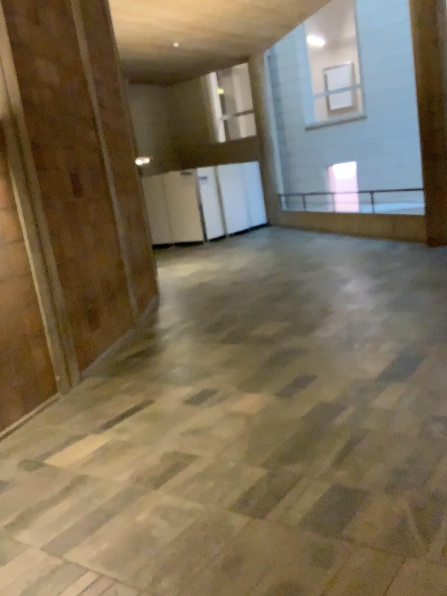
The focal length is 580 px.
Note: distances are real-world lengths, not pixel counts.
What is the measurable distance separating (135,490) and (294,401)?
134 cm

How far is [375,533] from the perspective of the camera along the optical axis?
2418 mm

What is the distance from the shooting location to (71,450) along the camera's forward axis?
3700 millimetres

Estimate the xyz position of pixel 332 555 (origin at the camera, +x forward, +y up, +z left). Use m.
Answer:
(2.32, -1.04, -0.44)

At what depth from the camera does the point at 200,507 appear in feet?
9.28

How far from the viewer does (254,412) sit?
153 inches

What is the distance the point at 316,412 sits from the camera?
3.73 meters

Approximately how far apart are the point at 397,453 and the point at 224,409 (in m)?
1.32

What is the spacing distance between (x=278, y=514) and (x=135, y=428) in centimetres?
151

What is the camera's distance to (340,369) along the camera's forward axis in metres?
4.44

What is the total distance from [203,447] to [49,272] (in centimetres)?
211

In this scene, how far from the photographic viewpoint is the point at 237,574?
2.30 m

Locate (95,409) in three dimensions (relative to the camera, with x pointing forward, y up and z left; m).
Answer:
(4.37, -0.84, 0.96)

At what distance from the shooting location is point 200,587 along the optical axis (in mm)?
2259

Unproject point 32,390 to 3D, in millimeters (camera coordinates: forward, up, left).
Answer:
(4438, -710, 1450)

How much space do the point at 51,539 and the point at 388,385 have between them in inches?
93.6

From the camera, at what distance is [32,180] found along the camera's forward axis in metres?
4.63
